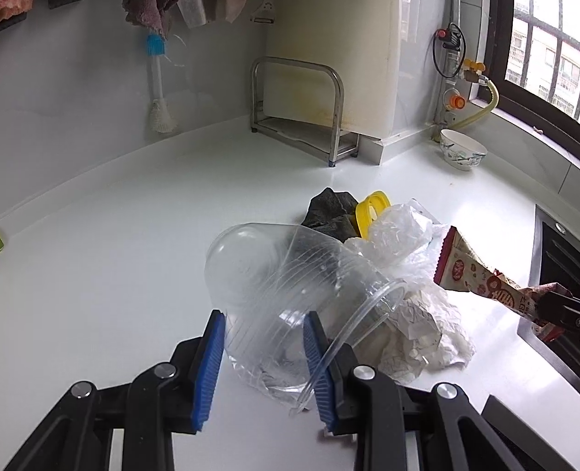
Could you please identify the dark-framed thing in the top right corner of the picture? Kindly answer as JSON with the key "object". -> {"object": "window"}
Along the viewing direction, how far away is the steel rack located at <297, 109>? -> Depth: 47.2 cm.
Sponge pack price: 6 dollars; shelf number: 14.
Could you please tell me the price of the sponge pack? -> 6 dollars
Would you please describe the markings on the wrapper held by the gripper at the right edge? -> The wrapper is dark red with pale, cream-coloured printed markings.
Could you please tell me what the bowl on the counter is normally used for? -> It is normally used for holding food.
